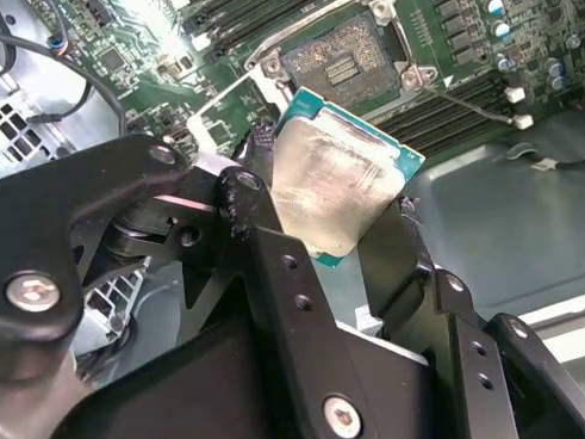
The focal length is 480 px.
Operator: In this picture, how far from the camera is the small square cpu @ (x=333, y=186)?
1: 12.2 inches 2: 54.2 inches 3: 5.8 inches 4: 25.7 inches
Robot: 3
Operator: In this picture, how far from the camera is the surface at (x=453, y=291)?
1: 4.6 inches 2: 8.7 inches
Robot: 1
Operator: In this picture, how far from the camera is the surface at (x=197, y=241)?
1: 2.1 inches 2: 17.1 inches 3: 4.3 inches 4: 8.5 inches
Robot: 3
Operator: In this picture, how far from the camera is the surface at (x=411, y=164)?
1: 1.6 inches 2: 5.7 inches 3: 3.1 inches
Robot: 2
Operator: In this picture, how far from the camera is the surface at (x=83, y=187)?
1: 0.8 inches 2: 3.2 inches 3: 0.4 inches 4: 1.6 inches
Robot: 2
